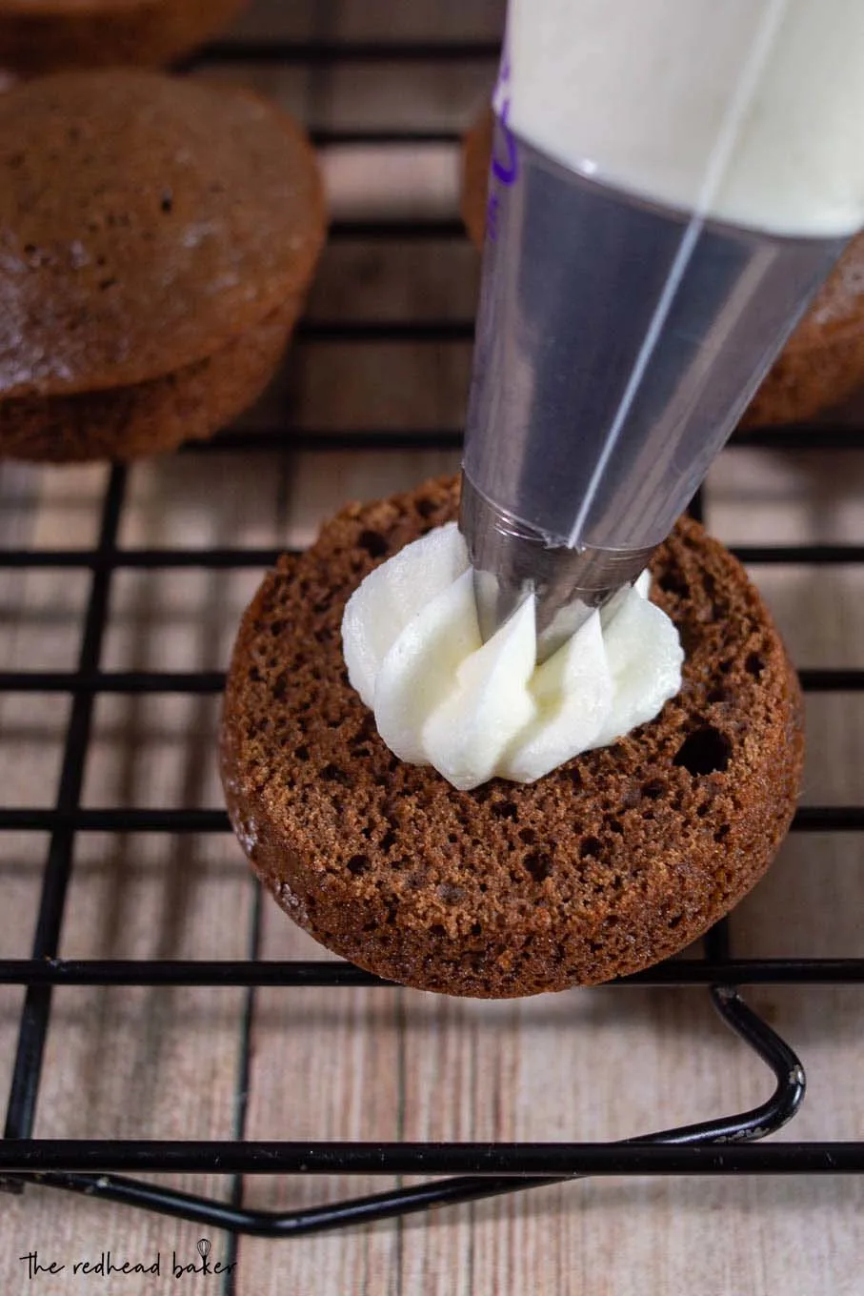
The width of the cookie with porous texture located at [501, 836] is 65 millimeters.
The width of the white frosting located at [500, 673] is 37 millimeters.
